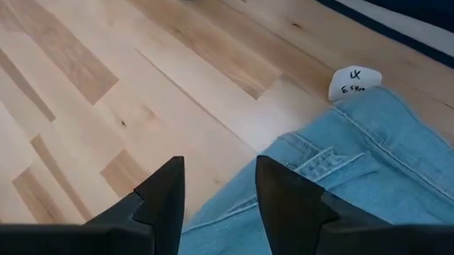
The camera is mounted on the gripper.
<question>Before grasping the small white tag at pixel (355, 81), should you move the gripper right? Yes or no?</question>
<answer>yes</answer>
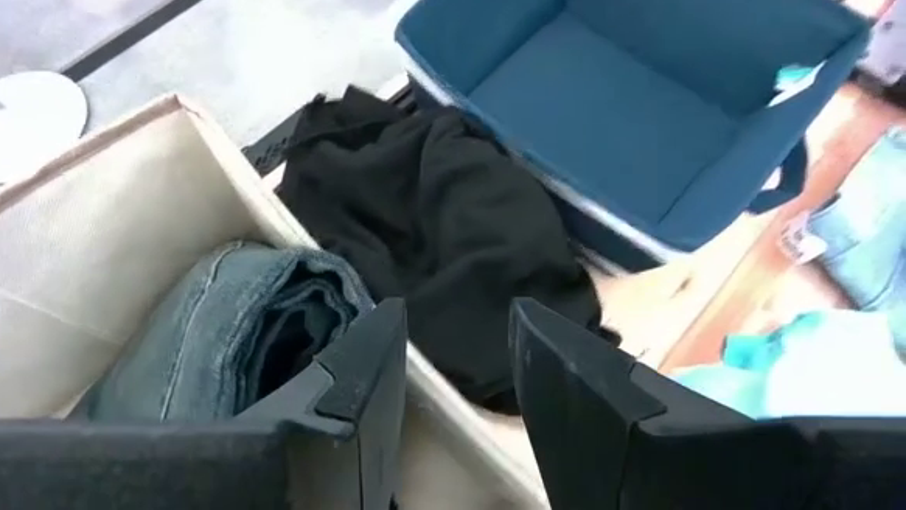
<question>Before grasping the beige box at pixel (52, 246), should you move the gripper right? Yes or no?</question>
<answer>no</answer>
